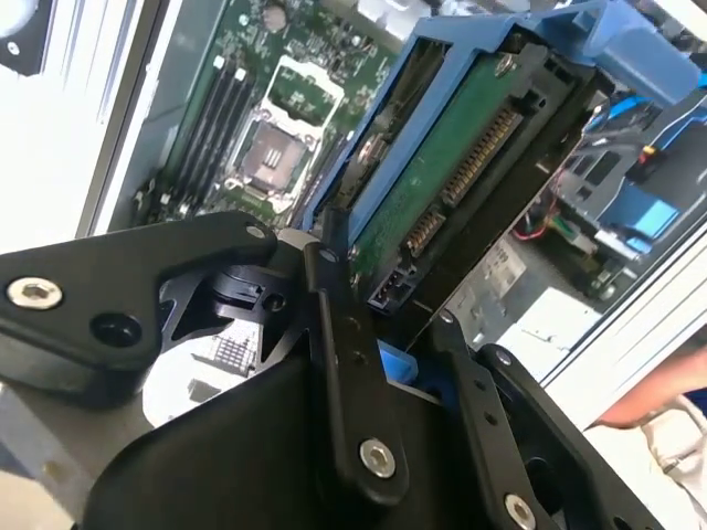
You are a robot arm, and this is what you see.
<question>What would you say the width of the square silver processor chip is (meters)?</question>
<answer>~0.050 metres.</answer>
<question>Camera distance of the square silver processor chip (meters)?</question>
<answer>~0.456 metres.</answer>
